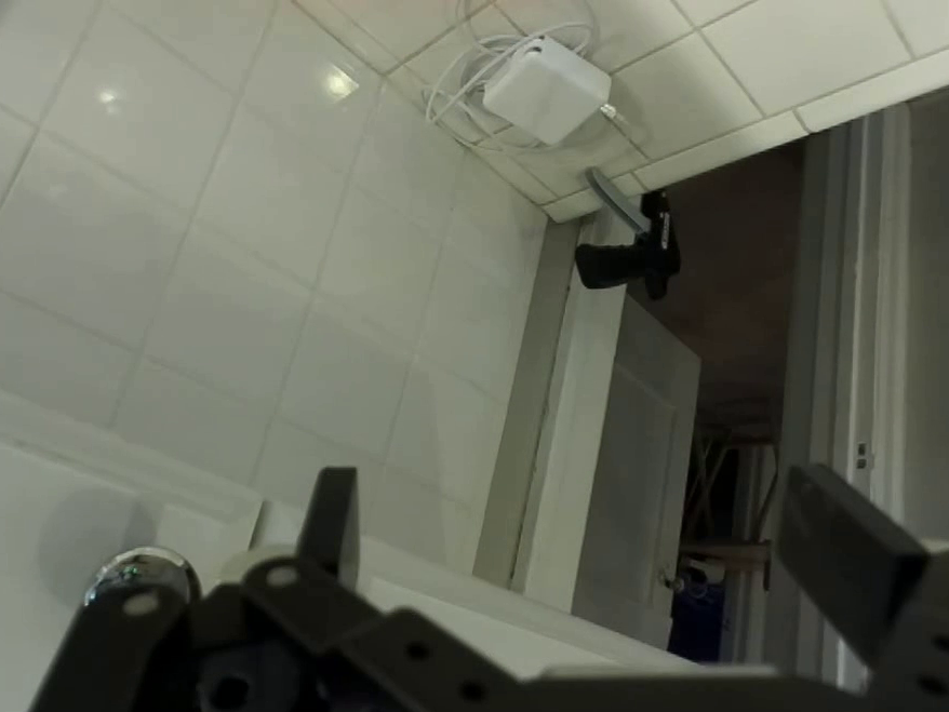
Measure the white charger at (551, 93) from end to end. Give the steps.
True size ≈ 8.4 cm
Edges: (505, 64), (588, 118)
Size in the image = sqrt((588 - 505)^2 + (118 - 64)^2) = 99 px
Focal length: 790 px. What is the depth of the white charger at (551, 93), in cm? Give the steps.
Distance = focal length * true size / size in the image = 790 * 8.4 / 99 = 67.0 cm
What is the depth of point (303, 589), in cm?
11.2
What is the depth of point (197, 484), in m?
0.23
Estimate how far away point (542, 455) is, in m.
0.79
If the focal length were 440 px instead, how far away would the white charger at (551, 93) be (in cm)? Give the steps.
Distance = focal length * true size / size in the image = 440 * 8.4 / 99 = 37.3 cm
